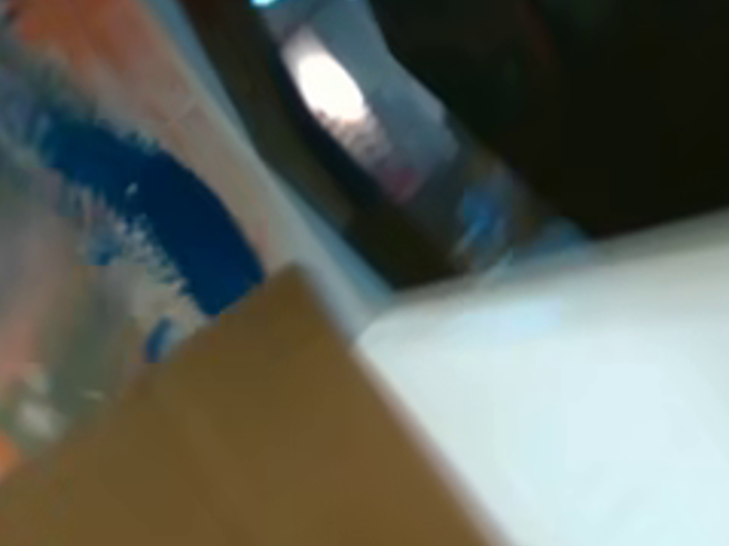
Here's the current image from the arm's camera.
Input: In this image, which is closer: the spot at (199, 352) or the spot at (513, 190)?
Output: the spot at (513, 190)
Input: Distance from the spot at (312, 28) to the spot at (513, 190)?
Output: 10.0 inches
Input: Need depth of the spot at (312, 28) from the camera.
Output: 36.0 inches
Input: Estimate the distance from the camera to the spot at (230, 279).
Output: 47.5 inches
